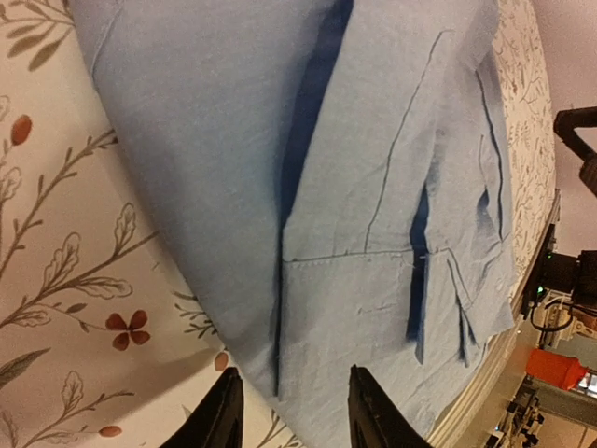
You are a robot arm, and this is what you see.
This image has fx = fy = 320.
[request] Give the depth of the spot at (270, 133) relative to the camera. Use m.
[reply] 0.099m
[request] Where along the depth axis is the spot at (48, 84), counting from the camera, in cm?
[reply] 6.0cm
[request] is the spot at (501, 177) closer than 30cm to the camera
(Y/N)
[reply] Y
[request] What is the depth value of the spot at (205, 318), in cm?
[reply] 9.8cm
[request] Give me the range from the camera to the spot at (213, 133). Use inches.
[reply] 3.5in
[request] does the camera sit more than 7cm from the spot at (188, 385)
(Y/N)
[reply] Y
